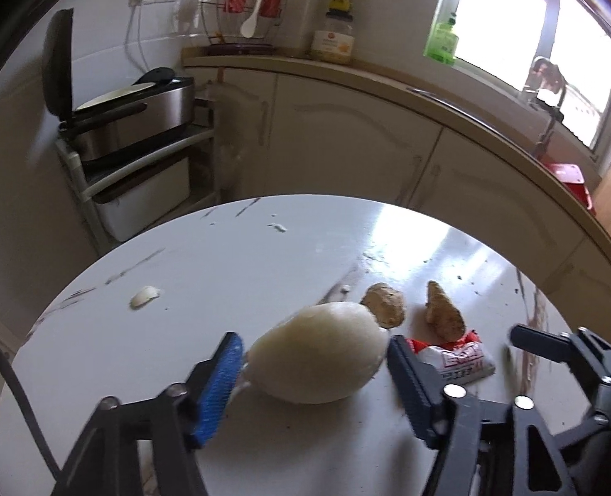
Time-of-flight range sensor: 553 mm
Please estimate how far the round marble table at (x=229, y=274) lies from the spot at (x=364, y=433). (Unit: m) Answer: 0.137 m.
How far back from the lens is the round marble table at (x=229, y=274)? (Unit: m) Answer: 0.187 m.
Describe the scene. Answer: A robot gripper is reaching around a pale, rounded item on a table in a kitchen. Two knobbly brown pieces and a red and white packet or tube lie nearby. Behind them are a curved counter with cabinets, a window and a small rack holding containers.
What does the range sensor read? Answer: The range sensor reads 553 mm.
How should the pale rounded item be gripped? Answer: Gently, around its middle.
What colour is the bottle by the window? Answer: The bottle by the window is green.
